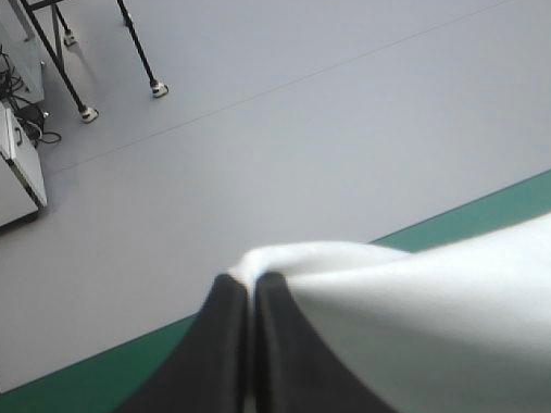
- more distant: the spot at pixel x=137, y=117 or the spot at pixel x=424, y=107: The spot at pixel x=137, y=117.
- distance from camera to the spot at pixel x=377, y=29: 2.4 metres.
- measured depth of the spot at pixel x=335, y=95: 2.2 metres.
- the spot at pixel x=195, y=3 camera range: 3.0 metres.
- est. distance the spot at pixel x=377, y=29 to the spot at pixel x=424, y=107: 0.6 metres.
